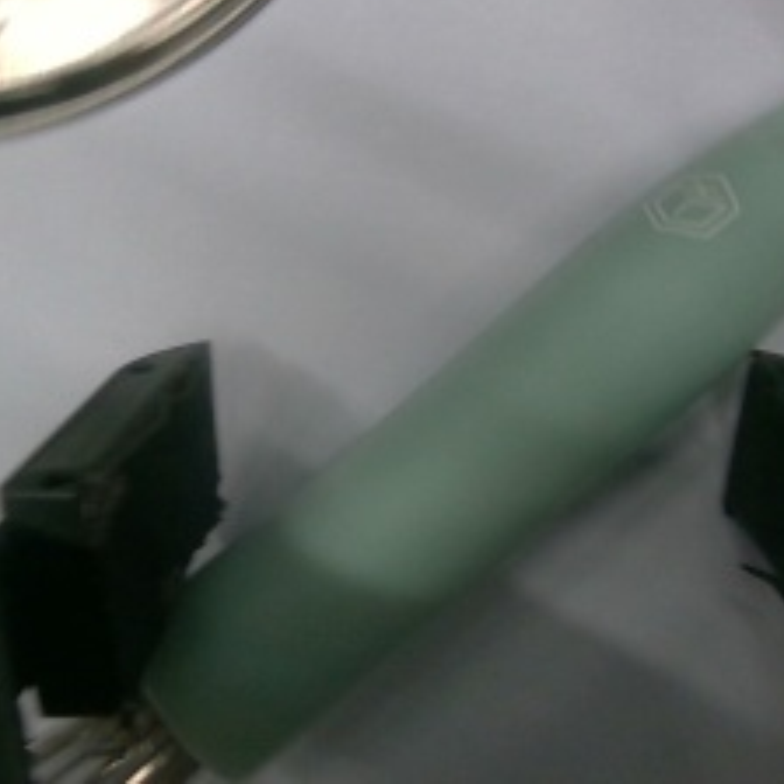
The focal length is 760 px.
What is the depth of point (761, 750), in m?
0.095
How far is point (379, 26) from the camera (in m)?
0.134
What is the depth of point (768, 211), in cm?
10.0
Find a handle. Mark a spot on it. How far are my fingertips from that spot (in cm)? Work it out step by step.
Where the fingertips would meet: at (458, 407), depth ≈ 11.2 cm
Handle: at (561, 390), depth ≈ 9.4 cm
Ahead = object depth - fingertip depth = 9.4 - 11.2 = -1.8 cm
Right of the fingertips ≈ 1.1 cm
Down from the fingertips ≈ -0.3 cm
Distance = sqrt(ahead^2 + right^2 + down^2) = sqrt((-1.8)^2 + 1.1^2 + (-0.3)^2) = 2.1 cm
